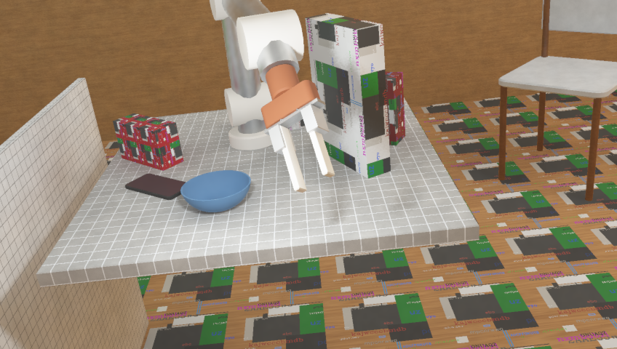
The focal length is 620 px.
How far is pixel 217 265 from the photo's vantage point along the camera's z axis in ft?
3.437

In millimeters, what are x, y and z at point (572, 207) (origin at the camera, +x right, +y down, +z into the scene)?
(1050, 131, 2471)

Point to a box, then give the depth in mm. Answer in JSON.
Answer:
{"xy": [148, 141], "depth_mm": 1386}

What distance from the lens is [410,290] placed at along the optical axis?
6.832 ft

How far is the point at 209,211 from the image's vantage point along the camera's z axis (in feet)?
3.820

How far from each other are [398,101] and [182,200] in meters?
0.510

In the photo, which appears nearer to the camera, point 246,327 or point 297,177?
point 297,177

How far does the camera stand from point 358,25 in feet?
3.775

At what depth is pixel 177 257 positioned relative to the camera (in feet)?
3.419

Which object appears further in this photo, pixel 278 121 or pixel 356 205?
pixel 356 205

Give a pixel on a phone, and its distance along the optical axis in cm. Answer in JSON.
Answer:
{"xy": [156, 186], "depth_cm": 129.9}

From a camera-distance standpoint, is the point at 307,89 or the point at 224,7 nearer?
the point at 307,89

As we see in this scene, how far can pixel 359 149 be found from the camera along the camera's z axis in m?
1.240

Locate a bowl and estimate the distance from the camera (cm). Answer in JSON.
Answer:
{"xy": [216, 190], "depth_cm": 124.2}

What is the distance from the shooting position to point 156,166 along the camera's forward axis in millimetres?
1404

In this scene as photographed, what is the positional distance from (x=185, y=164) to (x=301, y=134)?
0.948 feet

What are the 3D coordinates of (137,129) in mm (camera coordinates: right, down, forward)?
(-383, -100, 1397)

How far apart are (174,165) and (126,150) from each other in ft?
0.457

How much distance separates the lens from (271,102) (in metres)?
1.026

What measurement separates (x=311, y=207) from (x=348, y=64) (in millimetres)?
281
